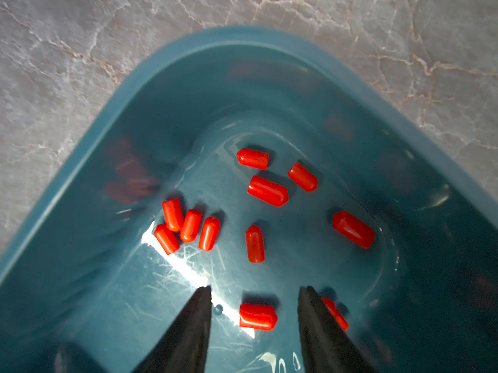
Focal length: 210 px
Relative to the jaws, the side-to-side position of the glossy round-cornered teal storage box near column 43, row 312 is 10.8 centimeters left.
